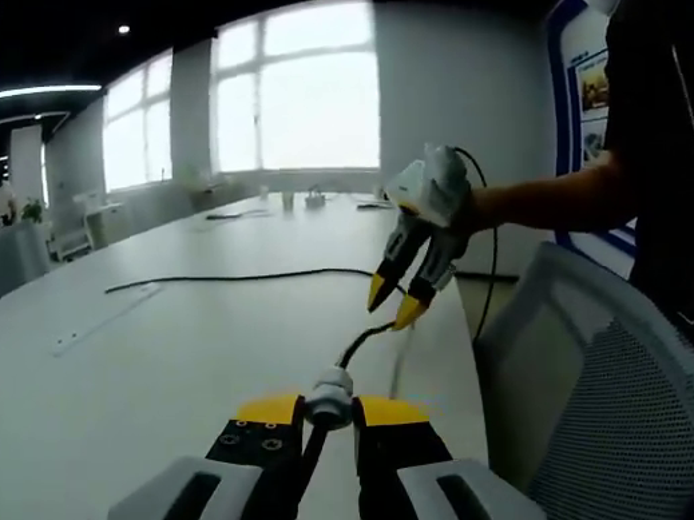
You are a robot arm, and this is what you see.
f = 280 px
less depth (the spot at 143,293 vs the gland at 329,396) ... The gland at 329,396
camera proximity the spot at 237,318 vs the spot at 528,83 ... The spot at 237,318
the spot at 284,447 distance from viewpoint ... 6.8 centimeters
the spot at 123,460 observed depth ... 14.6 centimeters
camera-to-spot at 206,213 distance ... 133.4 centimeters
